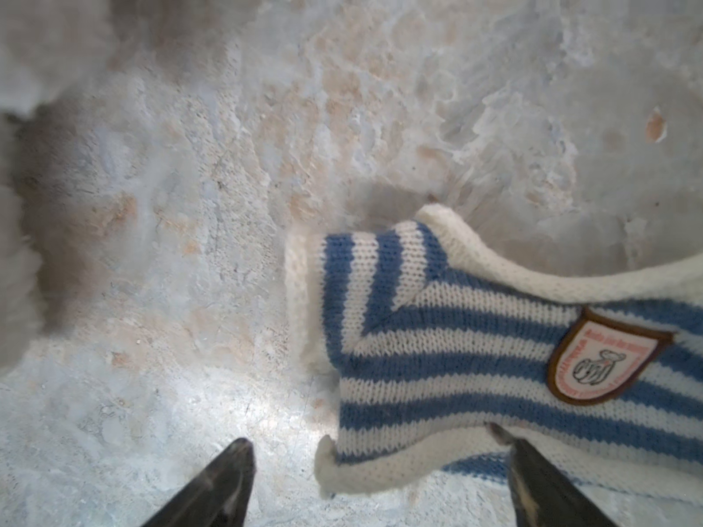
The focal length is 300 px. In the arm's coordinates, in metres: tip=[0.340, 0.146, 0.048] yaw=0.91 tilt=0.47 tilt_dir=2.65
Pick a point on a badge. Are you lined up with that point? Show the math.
Badge: at (606, 361)
Going straight down, the gripper lands at: (377, 411)
Gap right in the picture ≈ 0.082 m
Gap up in the picture ≈ 0.025 m
Picture right, in the arm's axes = (cos(yaw), sin(yaw)) = (cos(0.91), sin(0.91)) = (0.614, 0.790)
Picture up, in the arm's axes = (-sin(yaw), cos(yaw)) = (-0.790, 0.614)
Move = gap right · picture right + gap up · picture up = 0.082 · (0.614, 0.790) + 0.025 · (-0.790, 0.614) = (0.031, 0.080) m
Goal = tip + move = (0.340, 0.146) + (0.031, 0.080) = (0.371, 0.226) m
Length of the move = √(0.031² + 0.080²) = 0.086 m
Lined up (within 0.02 m)? 0.086 ≥ 0.02, so no
